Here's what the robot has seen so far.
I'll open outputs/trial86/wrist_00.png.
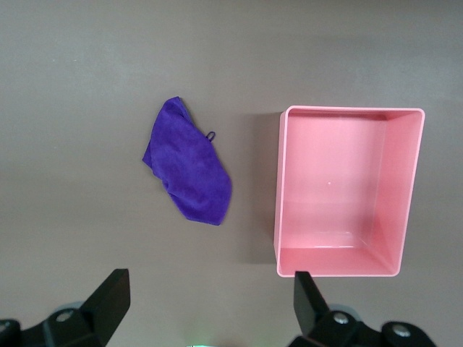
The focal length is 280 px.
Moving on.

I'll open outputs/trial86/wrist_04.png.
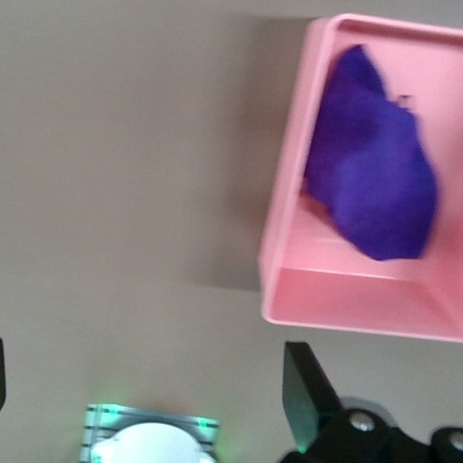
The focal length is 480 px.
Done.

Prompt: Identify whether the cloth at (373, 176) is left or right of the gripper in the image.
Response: Right

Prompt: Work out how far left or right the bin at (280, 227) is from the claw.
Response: 0.115m to the right

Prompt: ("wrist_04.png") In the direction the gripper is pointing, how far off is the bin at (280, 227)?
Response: 0.320m

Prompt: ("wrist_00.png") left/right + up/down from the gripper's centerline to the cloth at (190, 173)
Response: 0.073m to the left; 0.013m up

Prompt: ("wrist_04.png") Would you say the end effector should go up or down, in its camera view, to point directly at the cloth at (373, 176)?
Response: Up

